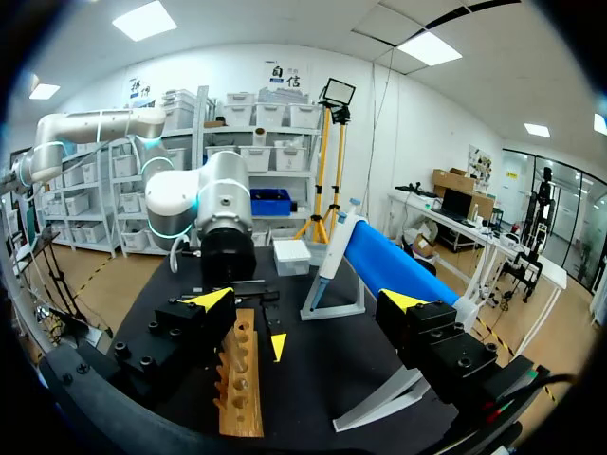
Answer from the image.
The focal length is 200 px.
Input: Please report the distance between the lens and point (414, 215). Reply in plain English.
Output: The range from the camera to point (414, 215) is 2.913 metres.
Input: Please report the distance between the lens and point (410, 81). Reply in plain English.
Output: The range from the camera to point (410, 81) is 2.239 metres.
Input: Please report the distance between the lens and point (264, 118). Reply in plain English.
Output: The range from the camera to point (264, 118) is 1.662 metres.
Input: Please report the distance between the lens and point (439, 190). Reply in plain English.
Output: The range from the camera to point (439, 190) is 2.766 metres.
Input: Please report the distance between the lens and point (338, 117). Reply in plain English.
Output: The range from the camera to point (338, 117) is 1.877 metres.
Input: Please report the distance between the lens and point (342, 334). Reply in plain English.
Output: The range from the camera to point (342, 334) is 0.397 metres.
